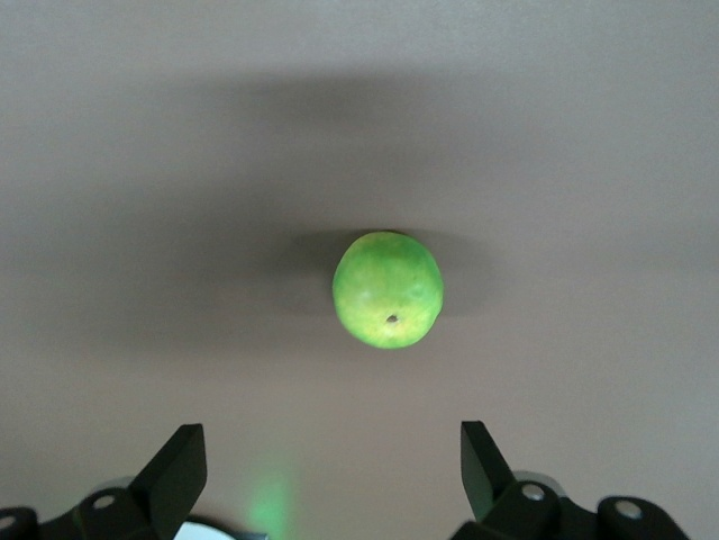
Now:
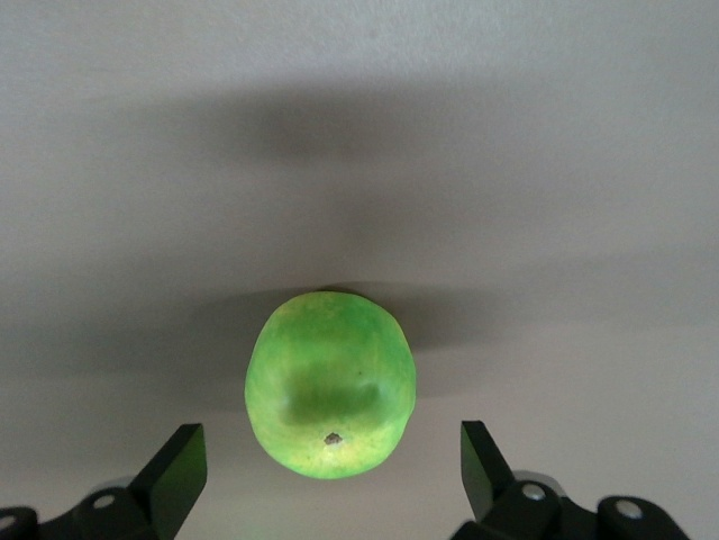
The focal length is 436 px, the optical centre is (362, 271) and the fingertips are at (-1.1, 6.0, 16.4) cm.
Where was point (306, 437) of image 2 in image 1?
[377, 315]
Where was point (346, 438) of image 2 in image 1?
[400, 319]
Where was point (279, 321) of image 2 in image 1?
[361, 245]
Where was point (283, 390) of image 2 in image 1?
[367, 285]
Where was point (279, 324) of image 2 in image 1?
[362, 247]
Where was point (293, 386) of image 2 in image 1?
[374, 283]
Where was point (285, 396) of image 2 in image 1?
[368, 289]
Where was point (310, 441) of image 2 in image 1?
[379, 318]
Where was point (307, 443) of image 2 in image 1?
[377, 319]
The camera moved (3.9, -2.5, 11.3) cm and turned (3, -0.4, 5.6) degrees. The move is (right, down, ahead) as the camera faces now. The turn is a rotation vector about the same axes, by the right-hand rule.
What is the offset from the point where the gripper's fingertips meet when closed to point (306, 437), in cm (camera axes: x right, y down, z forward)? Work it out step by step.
In image 1: (377, 315)
Lens distortion: small
With the camera's turn undone = (377, 315) rotated by (-3, 0.4, -5.6) degrees = (386, 336)
Shift in y = 336 − 437 = -101 px
Pixels from centre = 336 − 271 = 65 px
Depth = (focal length × move down − pixels from centre × move ahead) ÷ shift = (436 × (-2.5) − 65 × 11.3) ÷ (-101) = (-1090 − 734.5) ÷ (-101) = -1824.5 ÷ (-101) = 18.1 cm
Right of the camera = (x − centre x) × depth ÷ focal length = (306 − 362) × 18.1 ÷ 436 = -2.3 cm
Down from the camera = (y − centre y) × depth ÷ focal length = (437 − 271) × 18.1 ÷ 436 = 6.9 cm
From the fingertips = (right, down, depth) − fingertips = (-2.3, 6.9, 18.1) − (-1.1, 6.0, 16.4) = (-1.2, 0.9, 1.7) cm
Would the fingertips close on that exact spot? no
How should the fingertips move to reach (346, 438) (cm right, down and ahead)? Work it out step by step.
In image 1: (400, 319)
Lens distortion: small
With the camera's turn undone = (400, 319) rotated by (-3, 0.4, -5.6) degrees = (409, 338)
Shift in y = 338 − 438 = -100 px
Pixels from centre = 338 − 271 = 67 px
Depth = (focal length × move down − pixels from centre × move ahead) ÷ shift = (436 × (-2.5) − 67 × 11.3) ÷ (-100) = (-1090 − 757.1) ÷ (-100) = -1847.1 ÷ (-100) = 18.5 cm
Right of the camera = (x − centre x) × depth ÷ focal length = (346 − 362) × 18.5 ÷ 436 = -0.7 cm
Down from the camera = (y − centre y) × depth ÷ focal length = (438 − 271) × 18.5 ÷ 436 = 7.1 cm
From the fingertips = (right, down, depth) − fingertips = (-0.7, 7.1, 18.5) − (-1.1, 6.0, 16.4) = (0.4, 1.1, 2.1) cm
Would the fingertips close on that exact spot? no
